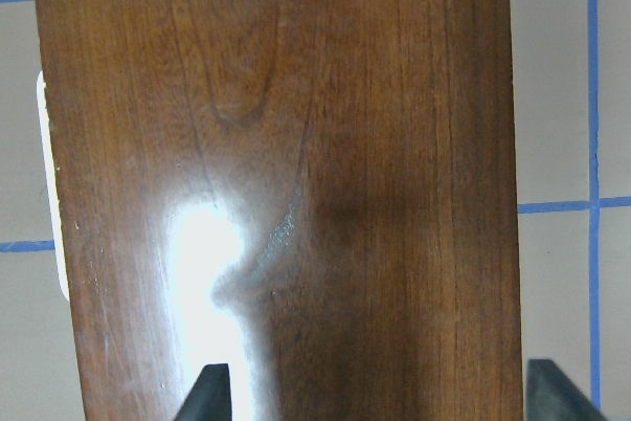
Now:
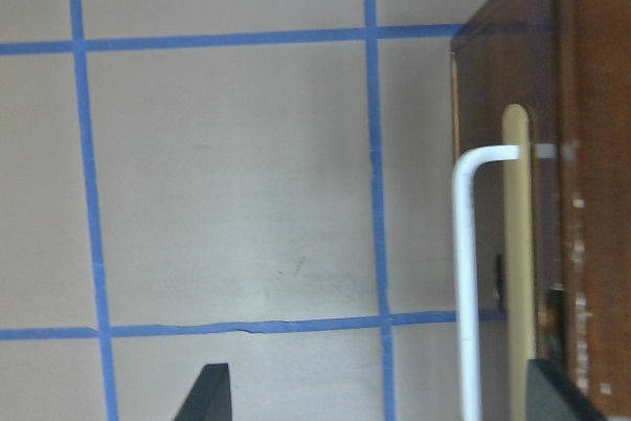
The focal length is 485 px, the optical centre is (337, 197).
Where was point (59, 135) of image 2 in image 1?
out of view
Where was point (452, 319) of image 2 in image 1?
hidden
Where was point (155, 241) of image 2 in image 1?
out of view
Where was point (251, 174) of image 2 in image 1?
out of view
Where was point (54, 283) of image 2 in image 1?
out of view
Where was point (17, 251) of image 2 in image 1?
out of view
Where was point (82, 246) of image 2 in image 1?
out of view
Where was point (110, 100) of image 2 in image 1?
out of view
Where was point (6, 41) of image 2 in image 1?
out of view
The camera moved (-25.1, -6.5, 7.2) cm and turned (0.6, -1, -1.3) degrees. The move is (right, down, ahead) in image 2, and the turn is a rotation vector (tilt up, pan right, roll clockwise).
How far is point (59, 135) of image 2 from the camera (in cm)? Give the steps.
In image 1: out of view, so can't triangulate
Depth by eye ≈ 40.6 cm
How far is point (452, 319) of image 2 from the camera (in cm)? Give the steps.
In image 1: hidden, so can't triangulate
Depth by eye ≈ 42.0 cm
